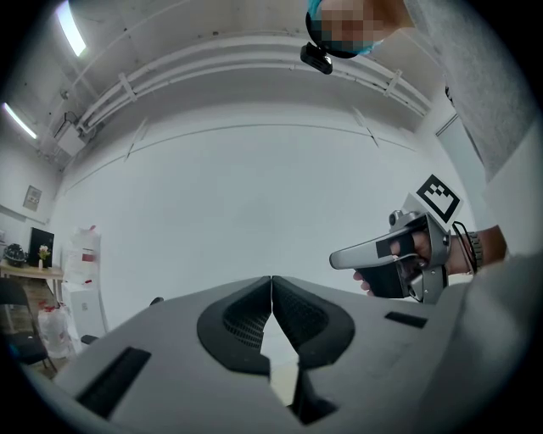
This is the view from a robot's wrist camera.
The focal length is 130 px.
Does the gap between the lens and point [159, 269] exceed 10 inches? Yes.
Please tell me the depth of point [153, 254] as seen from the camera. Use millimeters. It's 588 millimeters away.
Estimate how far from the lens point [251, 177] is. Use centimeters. Depth: 74.5 centimeters.
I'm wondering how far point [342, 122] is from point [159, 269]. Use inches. I'd say 72.9 inches.
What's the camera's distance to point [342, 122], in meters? It's roughly 0.979 meters from the lens.
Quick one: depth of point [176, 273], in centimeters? Around 57.0 centimeters.
